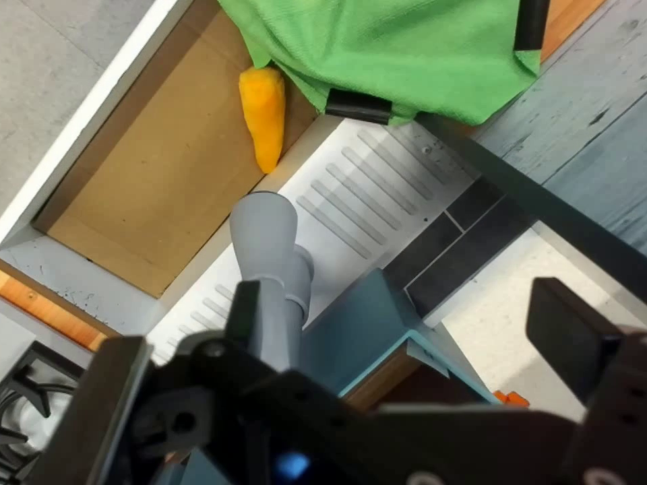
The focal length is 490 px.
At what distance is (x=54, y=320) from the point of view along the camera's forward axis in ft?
1.447

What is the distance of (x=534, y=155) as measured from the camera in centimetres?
31.5

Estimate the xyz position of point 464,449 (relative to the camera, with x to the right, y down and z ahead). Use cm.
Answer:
(2.5, 3.6, 8.7)

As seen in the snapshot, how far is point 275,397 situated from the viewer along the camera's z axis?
9.0 cm

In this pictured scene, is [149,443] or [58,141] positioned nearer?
[149,443]

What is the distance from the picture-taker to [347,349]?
0.318 m

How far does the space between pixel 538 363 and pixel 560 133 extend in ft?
0.575

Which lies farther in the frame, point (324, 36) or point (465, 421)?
point (324, 36)

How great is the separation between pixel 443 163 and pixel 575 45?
0.123m

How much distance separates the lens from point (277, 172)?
1.550 feet

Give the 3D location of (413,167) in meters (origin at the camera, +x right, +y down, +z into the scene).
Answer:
(0.074, -0.062, 0.409)

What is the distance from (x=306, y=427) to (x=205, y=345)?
3.9 cm

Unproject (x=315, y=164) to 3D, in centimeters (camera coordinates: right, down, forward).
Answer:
(-0.7, -6.4, 40.3)

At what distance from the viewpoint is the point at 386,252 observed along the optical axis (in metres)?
0.439

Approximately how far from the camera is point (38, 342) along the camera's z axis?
1.414ft

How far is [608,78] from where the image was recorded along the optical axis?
1.006 ft

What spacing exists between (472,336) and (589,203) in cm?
14.4

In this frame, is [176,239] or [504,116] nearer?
[504,116]

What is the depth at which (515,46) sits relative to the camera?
369 millimetres

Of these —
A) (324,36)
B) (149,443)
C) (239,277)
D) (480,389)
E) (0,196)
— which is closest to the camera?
(149,443)

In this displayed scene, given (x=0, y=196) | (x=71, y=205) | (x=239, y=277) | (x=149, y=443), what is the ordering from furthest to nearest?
(x=0, y=196), (x=71, y=205), (x=239, y=277), (x=149, y=443)

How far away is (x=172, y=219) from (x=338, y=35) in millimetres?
260

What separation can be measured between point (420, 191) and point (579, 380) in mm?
295
